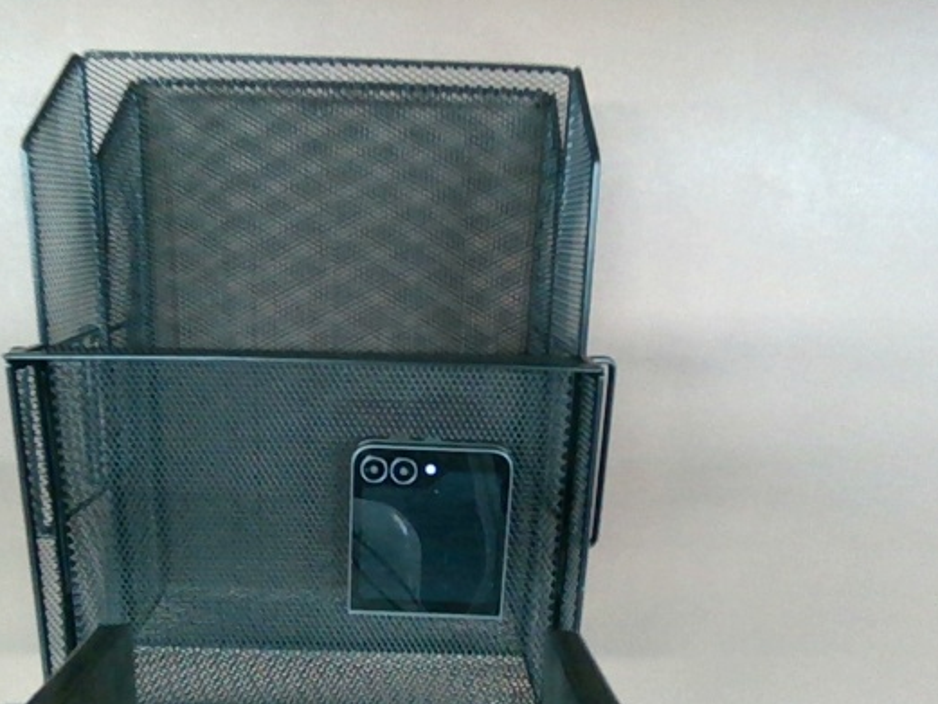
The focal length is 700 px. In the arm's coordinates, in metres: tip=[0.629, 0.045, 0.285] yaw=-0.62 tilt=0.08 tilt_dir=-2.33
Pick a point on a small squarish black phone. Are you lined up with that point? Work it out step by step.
Small squarish black phone: pixel (429, 499)
Where the gripper would land: (367, 463)
Offset right in the image ≈ 0.027 m
Offset up in the image ≈ -0.017 m
Image right, in the arm's axes = (cos(yaw), sin(yaw)) = (cos(-0.62), sin(-0.62)) = (0.814, -0.581)
Image up, in the arm's axes = (-sin(yaw), cos(yaw)) = (0.581, 0.814)
Move = offset right * image right + offset up * image up = 0.027 * (0.814, -0.581) + (-0.017) * (0.581, 0.814) = (0.012, -0.030) m
New position = tip + move = (0.629, 0.045) + (0.012, -0.030) = (0.641, 0.015) m
Distance to move = sqrt(0.012^2 + (-0.030)^2) = 0.032 m
Lined up (within 0.02 m)? 0.032 >= 0.02, so no
